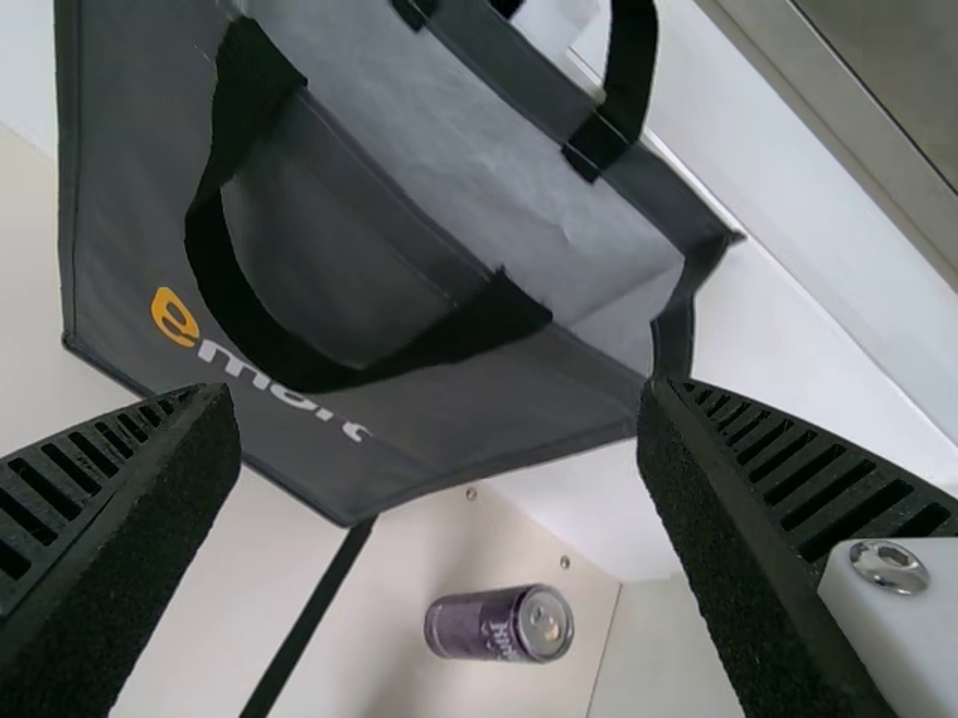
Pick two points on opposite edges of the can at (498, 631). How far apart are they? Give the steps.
Physical size ≈ 5.3 cm
Endpoints: (498, 590), (498, 660)
Apparent size = 660 − 590 = 70 px
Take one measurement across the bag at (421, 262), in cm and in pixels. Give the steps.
Physical size ≈ 39.9 cm
Endpoints: (60, 262), (714, 262)
Apparent size = 714 − 60 = 654 px
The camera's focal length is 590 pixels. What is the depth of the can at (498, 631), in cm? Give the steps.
Distance = focal length × physical size / apparent size = 590 × 5.3 / 70 = 44.7 cm
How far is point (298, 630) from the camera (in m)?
0.492
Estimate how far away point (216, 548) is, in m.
0.482
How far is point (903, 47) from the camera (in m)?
0.354
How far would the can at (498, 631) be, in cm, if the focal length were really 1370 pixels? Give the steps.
Distance = focal length × physical size / apparent size = 1370 × 5.3 / 70 = 103.7 cm
